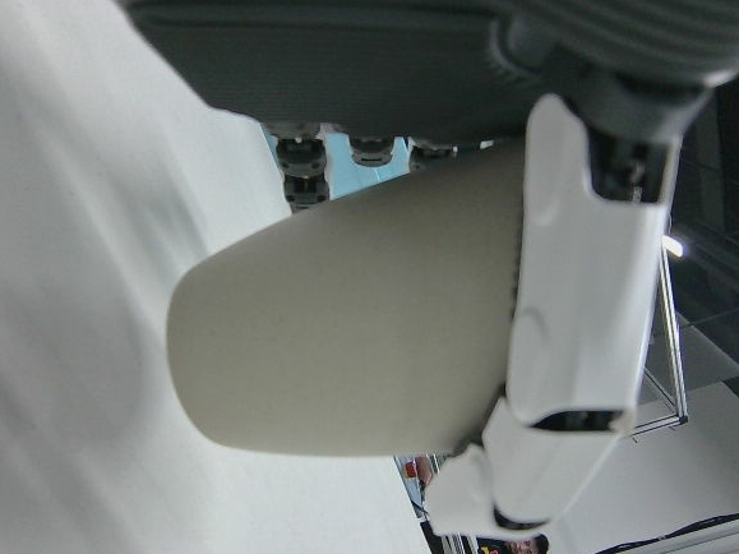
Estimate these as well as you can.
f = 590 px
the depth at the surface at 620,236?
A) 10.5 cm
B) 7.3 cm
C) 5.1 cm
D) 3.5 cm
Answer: B)
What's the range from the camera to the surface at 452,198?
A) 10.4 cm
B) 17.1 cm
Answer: A)
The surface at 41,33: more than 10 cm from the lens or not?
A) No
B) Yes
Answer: B)
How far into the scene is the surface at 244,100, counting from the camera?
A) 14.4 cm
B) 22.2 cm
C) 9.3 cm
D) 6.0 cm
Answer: C)
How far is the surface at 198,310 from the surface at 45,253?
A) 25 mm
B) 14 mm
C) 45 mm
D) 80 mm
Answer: D)
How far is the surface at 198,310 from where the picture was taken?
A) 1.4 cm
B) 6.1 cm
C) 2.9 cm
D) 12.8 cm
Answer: D)
